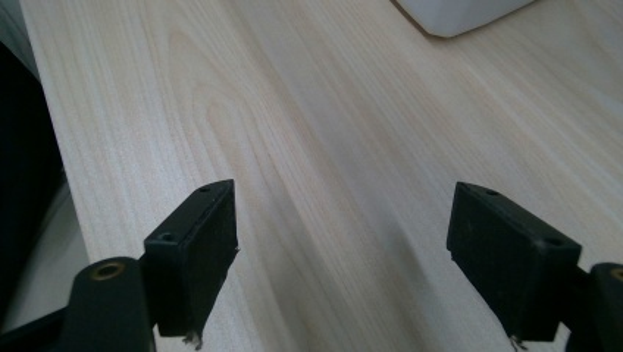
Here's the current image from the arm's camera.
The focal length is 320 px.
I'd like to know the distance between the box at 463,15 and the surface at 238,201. roughly 13.0 centimetres
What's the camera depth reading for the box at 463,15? roughly 14.3 centimetres
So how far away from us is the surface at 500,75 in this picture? roughly 15.2 centimetres
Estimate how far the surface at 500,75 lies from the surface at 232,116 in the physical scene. roughly 12.8 centimetres
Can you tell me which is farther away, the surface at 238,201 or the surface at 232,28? the surface at 232,28
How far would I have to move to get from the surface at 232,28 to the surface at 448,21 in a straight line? roughly 10.6 centimetres
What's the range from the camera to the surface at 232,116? roughly 14.8 centimetres
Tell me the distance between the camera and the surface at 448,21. roughly 14.5 centimetres
